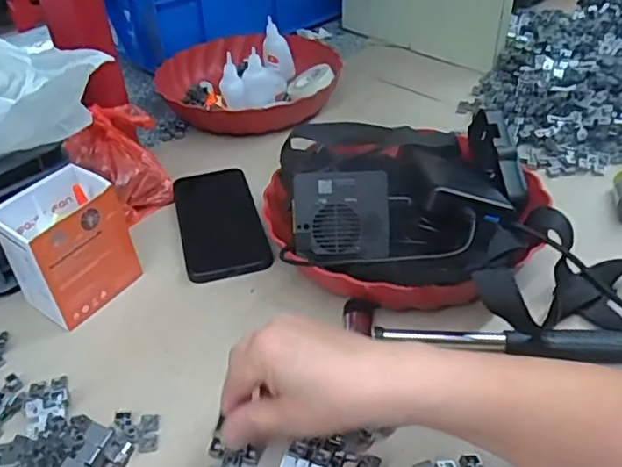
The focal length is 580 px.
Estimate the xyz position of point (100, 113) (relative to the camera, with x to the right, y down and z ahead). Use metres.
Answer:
(-0.224, -0.127, 0.608)

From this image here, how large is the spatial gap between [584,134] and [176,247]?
1.501ft

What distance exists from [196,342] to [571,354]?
11.14 inches

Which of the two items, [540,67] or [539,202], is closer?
[539,202]

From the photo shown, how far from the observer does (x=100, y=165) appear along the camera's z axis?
1.856 feet

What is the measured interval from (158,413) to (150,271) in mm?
159

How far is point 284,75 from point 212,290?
1.448ft

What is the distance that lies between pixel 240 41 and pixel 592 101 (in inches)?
18.91

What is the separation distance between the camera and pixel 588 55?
0.76 metres

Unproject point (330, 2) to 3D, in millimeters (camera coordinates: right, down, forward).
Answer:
(33, -398, 1006)

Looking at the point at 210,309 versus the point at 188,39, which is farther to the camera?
the point at 188,39

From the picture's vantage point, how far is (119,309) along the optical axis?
1.648ft

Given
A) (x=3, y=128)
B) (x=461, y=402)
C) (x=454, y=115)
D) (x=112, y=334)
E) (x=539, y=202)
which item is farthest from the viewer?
(x=454, y=115)

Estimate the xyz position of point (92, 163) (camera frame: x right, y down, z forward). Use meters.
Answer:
(-0.216, -0.069, 0.566)

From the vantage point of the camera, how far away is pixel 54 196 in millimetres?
497

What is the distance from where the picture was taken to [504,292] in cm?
40.8

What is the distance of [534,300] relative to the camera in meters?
0.50

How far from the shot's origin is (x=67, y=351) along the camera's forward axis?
0.46 m

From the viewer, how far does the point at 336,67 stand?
0.79 m

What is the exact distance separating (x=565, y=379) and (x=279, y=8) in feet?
2.72

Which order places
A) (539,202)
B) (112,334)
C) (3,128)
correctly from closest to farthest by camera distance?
(3,128), (112,334), (539,202)

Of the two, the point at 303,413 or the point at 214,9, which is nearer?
the point at 303,413

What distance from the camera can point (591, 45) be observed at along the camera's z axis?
78.0 cm
